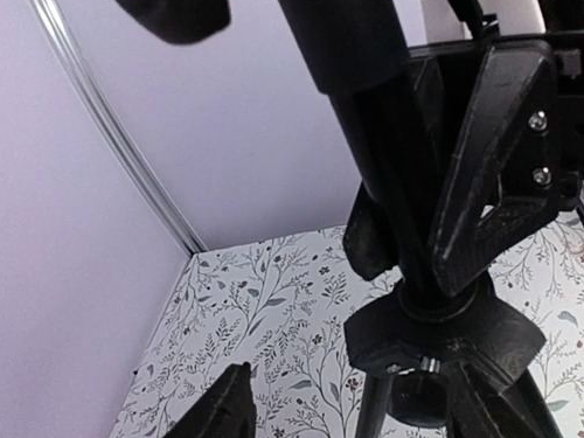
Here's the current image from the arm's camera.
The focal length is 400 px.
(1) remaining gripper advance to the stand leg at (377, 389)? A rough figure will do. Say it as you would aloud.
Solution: Three centimetres.
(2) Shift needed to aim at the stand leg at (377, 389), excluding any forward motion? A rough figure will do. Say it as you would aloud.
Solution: Right one centimetre; down five centimetres.
